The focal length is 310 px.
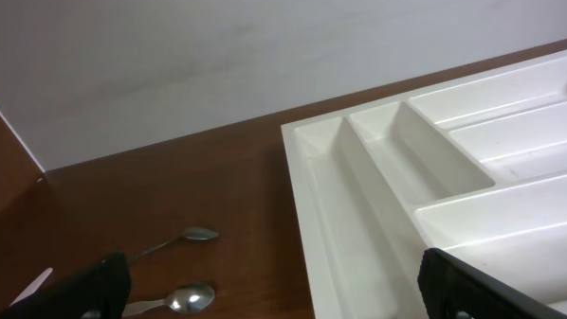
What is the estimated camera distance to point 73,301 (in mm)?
69

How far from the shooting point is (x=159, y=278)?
1.056 ft

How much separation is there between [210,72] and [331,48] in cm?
22.4

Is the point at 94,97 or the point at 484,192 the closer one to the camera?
the point at 484,192

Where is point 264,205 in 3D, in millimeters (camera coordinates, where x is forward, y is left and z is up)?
(380, 24, -57)

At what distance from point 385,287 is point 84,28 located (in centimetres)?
59.2

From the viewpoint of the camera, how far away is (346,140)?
424mm

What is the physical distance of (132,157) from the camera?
0.595 metres

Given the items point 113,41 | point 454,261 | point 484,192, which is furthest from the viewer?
point 113,41

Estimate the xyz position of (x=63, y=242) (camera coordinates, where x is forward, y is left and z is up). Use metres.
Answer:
(0.416, 0.305, -0.115)

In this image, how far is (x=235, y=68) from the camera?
561 millimetres

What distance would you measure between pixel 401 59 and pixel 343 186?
327 millimetres

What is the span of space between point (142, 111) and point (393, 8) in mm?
496

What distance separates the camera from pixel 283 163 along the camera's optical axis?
44.9 centimetres

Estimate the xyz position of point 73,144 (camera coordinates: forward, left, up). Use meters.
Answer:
(0.611, 0.427, 0.031)

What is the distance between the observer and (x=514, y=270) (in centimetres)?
24.5

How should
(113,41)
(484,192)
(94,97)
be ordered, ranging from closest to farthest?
1. (484,192)
2. (113,41)
3. (94,97)

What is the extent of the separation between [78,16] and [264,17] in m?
0.310

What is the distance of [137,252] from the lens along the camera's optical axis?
0.364m

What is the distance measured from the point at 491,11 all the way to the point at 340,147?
0.393m

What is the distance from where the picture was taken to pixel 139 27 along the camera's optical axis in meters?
0.514

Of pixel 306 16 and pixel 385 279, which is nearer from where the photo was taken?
pixel 385 279

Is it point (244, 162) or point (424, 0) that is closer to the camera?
point (244, 162)
